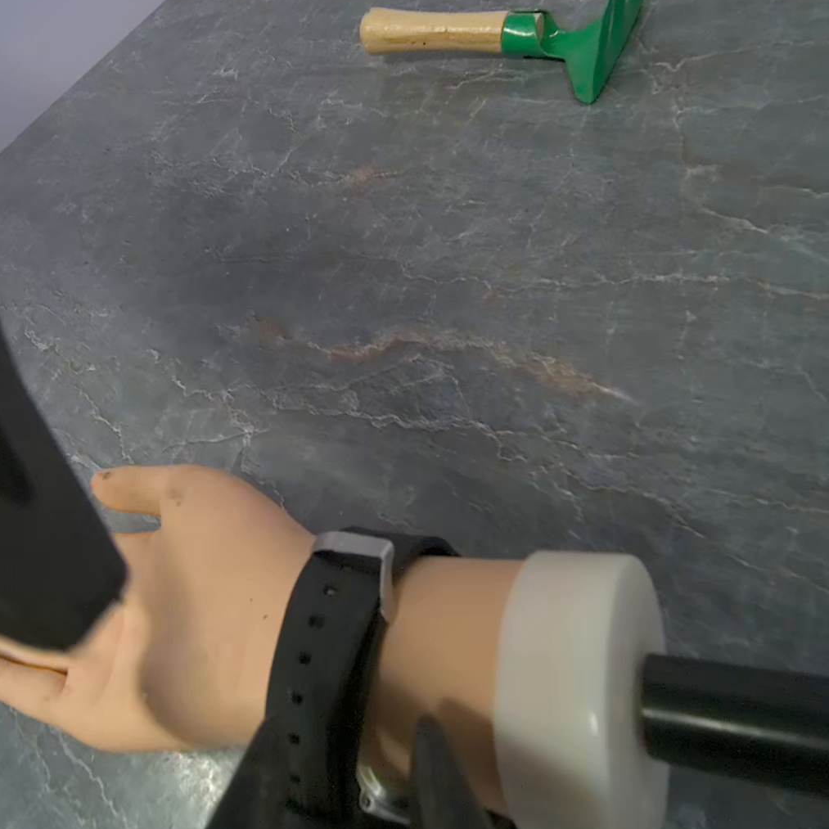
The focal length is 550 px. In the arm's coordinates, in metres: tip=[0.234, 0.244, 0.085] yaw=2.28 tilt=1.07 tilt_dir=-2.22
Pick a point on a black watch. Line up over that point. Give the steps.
Black watch: at (340, 602)
Going straight down, the gripper lands at: (347, 755)
Offset right in the image ~ -0.001 m
Offset up in the image ~ 0.025 m
Image right, in the arm's axes = (cos(yaw), sin(yaw)) = (cos(2.28), sin(2.28)) = (-0.651, 0.759)
Image up, in the arm's axes = (-sin(yaw), cos(yaw)) = (-0.759, -0.651)
Move = offset right * image right + offset up * image up = -0.001 * (-0.651, 0.759) + 0.025 * (-0.759, -0.651) = (-0.018, -0.017) m
New position = tip + move = (0.234, 0.244) + (-0.018, -0.017) = (0.216, 0.227) m
Distance to move = sqrt((-0.018)**2 + (-0.017)**2) = 0.025 m
Lined up already (within 0.02 m)? 0.025 >= 0.02, so no
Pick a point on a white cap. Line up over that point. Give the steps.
White cap: at (580, 670)
Going straight down, the gripper lands at: (347, 755)
Offset right in the image ~ 0.041 m
Offset up in the image ~ 0.010 m
Image right, in the arm's axes = (cos(yaw), sin(yaw)) = (cos(2.28), sin(2.28)) = (-0.651, 0.759)
Image up, in the arm's axes = (-sin(yaw), cos(yaw)) = (-0.759, -0.651)
Move = offset right * image right + offset up * image up = 0.041 * (-0.651, 0.759) + 0.010 * (-0.759, -0.651) = (-0.034, 0.025) m
New position = tip + move = (0.234, 0.244) + (-0.034, 0.025) = (0.200, 0.269) m
Distance to move = sqrt((-0.034)**2 + 0.025**2) = 0.042 m
Lined up already (within 0.02 m)? 0.042 >= 0.02, so no
